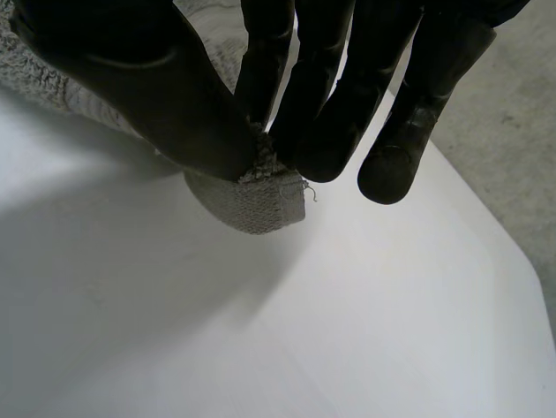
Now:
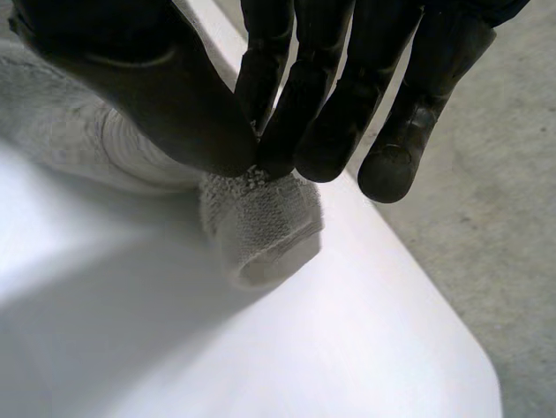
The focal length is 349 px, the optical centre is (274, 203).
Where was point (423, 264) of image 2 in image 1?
[461, 171]
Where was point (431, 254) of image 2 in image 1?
[470, 159]
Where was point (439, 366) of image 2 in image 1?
[486, 252]
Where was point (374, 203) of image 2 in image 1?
hidden
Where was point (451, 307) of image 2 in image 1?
[490, 213]
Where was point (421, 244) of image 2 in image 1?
[459, 150]
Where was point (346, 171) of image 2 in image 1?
hidden
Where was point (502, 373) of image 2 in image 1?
[541, 274]
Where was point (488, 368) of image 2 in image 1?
[529, 267]
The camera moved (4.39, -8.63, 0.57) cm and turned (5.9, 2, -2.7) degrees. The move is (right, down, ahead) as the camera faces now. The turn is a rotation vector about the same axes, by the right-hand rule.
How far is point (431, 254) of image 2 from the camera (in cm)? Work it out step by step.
In image 1: (470, 159)
Lens distortion: small
Corrected for the turn = (470, 159) rotated by (-5.9, -2, 2.7) degrees = (454, 204)
Disparity in y = 204 - 254 = -50 px
Pixels from centre = 204 - 203 = 1 px
Depth = (focal length * move down - pixels from centre * move ahead) / disparity = (349 * (-8.63) - 1 * 0.57) / (-50) = (-3011.87 - 0.57) / (-50) = -3012.44 / (-50) = 60.2 cm
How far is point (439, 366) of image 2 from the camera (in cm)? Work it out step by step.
In image 1: (486, 252)
Lens distortion: small
Corrected for the turn = (486, 252) rotated by (-5.9, -2, 2.7) degrees = (471, 298)
Disparity in y = 298 - 366 = -68 px
Pixels from centre = 298 - 203 = 95 px
Depth = (focal length * move down - pixels from centre * move ahead) / disparity = (349 * (-8.63) - 95 * 0.57) / (-68) = (-3011.87 - 54.15) / (-68) = -3066.02 / (-68) = 45.1 cm
